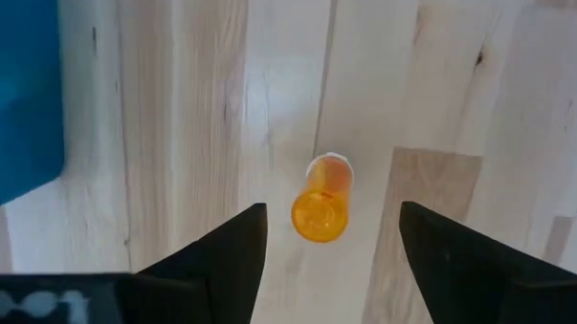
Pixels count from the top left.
(1) how much do we shift the wrist sideways to center the fingers on the orange bottle
(in millimetres)
Solution: 6 millimeters to the left, approximately.
(2) What forward distance along the approach axis separates the fingertips from the orange bottle? (in millimetres)
Solution: I'd say 8 millimeters.
